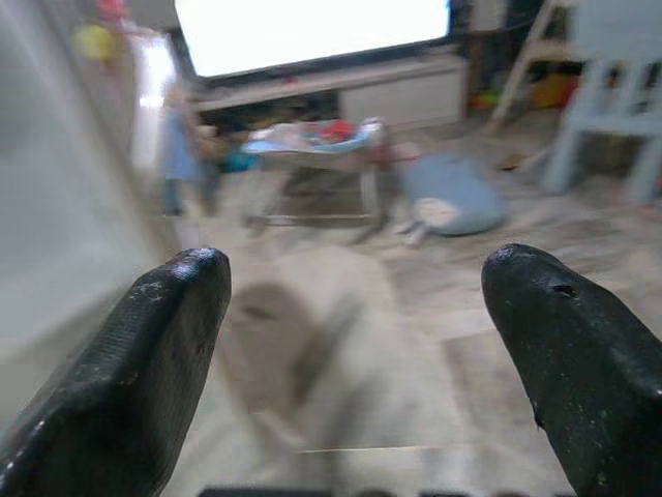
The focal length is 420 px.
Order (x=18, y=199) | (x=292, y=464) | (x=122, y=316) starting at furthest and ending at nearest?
(x=292, y=464) > (x=18, y=199) > (x=122, y=316)

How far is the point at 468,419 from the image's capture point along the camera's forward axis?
886 millimetres

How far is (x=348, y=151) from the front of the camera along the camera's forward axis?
123.5cm

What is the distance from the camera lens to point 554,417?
0.242 feet

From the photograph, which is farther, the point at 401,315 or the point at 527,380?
the point at 401,315

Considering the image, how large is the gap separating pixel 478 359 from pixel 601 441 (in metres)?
1.005

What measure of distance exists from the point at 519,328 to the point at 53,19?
34.3cm

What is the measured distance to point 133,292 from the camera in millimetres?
76

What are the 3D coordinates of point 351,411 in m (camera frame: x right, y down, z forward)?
(0.039, 0.356, 0.928)

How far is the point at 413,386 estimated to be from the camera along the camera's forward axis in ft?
3.137

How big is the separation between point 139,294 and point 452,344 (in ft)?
3.419

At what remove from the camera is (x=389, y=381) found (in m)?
0.974

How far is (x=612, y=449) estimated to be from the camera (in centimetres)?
6.2

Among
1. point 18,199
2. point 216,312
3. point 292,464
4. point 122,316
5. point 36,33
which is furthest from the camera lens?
point 292,464

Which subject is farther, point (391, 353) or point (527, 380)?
point (391, 353)

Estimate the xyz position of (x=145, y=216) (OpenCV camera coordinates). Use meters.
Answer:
(-0.167, -0.029, 0.374)

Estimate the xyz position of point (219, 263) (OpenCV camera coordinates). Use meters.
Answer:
(-0.025, 0.003, 0.092)

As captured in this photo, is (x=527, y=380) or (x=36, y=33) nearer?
(x=527, y=380)

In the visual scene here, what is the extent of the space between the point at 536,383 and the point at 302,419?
0.922 metres

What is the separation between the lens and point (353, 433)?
890 mm

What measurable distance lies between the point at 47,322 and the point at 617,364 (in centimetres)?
39.7

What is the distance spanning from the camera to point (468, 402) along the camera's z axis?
0.915 metres

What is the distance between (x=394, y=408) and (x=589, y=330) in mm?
924
